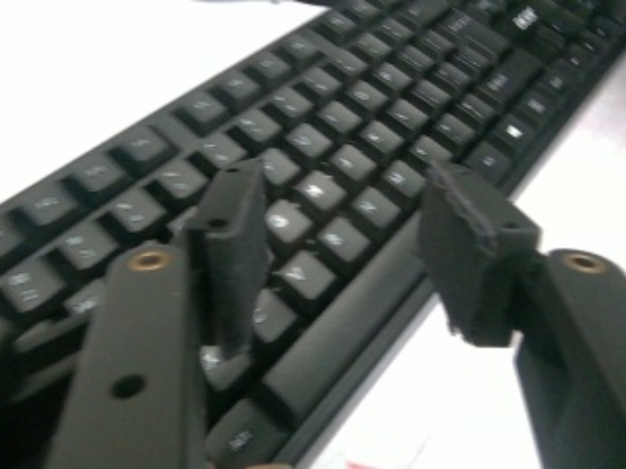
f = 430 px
Query: What's the z-distance of the surface at (263, 153) from the camera?
[A] 17 cm
[B] 8 cm
Result: A
Query: What's the z-distance of the surface at (120, 213) from the camera?
[A] 10 cm
[B] 7 cm
[C] 14 cm
[D] 5 cm
Result: C
Query: What's the z-distance of the surface at (531, 114) from the camera?
[A] 19 cm
[B] 13 cm
[C] 28 cm
Result: A
Query: What's the z-distance of the surface at (566, 421) from the camera?
[A] 6 cm
[B] 2 cm
[C] 3 cm
[D] 11 cm
Result: A
Query: What's the z-distance of the surface at (112, 53) from the camera?
[A] 45 cm
[B] 21 cm
[C] 10 cm
Result: B
Query: What's the z-distance of the surface at (441, 42) from the camera?
[A] 62 cm
[B] 36 cm
[C] 106 cm
[D] 21 cm
Result: D
